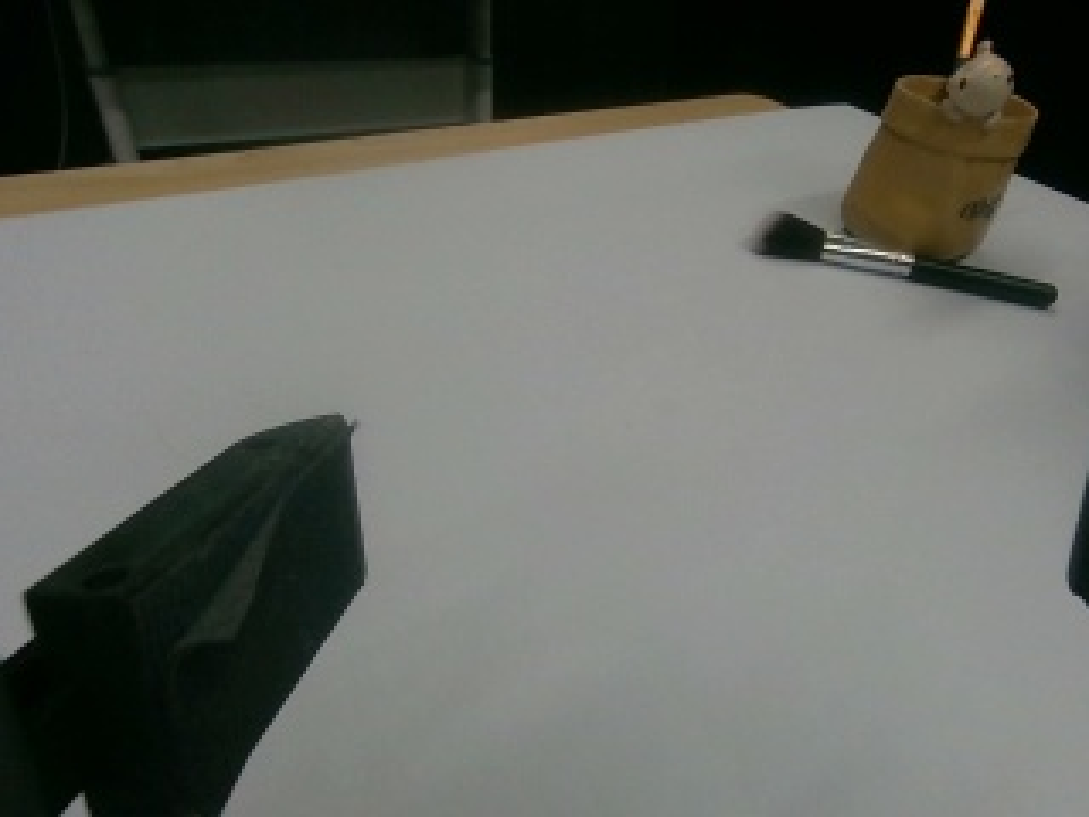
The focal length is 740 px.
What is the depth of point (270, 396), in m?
0.24
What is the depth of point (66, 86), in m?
1.35
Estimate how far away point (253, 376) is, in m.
0.25
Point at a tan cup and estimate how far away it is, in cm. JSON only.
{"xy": [937, 165], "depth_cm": 35.8}
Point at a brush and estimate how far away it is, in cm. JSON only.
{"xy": [791, 239], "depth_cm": 37.0}
